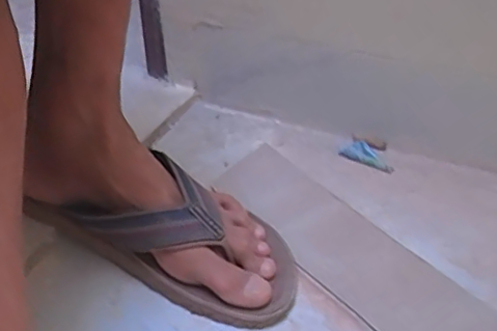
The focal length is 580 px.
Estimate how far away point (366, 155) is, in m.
0.603
